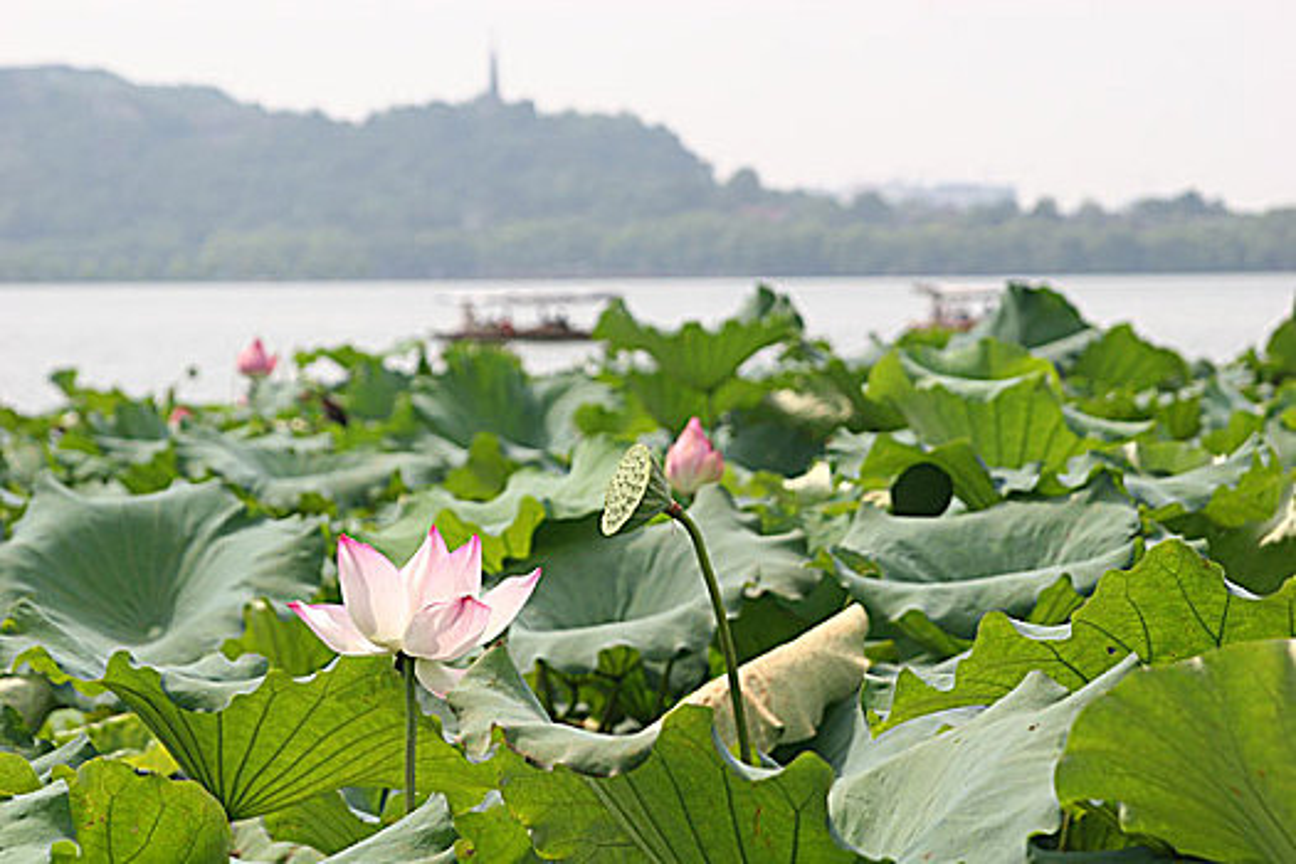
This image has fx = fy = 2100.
Quick one: depth of the pink lotus flower @ x=415, y=606?
[A] 176 centimetres
[B] 92 centimetres
[A] 176 centimetres
Is it more than 200 centimetres from the camera to the lotus stem @ x=722, y=630?
[A] Yes
[B] No
[B] No
Has the pink petal @ x=373, y=593 got more than 100 centimetres of space between it and the camera?
[A] Yes
[B] No
[A] Yes
what depth is the lotus seed pod at
[A] 162 centimetres
[B] 552 centimetres
[C] 367 centimetres
[D] 244 centimetres
[A] 162 centimetres
Estimate the distance between the camera and the spot at pixel x=475, y=699.
[A] 105 centimetres
[B] 165 centimetres
[B] 165 centimetres
Range to the spot at pixel x=926, y=702?
[A] 1771 centimetres
[B] 370 centimetres
[C] 809 centimetres
[D] 169 centimetres
[D] 169 centimetres
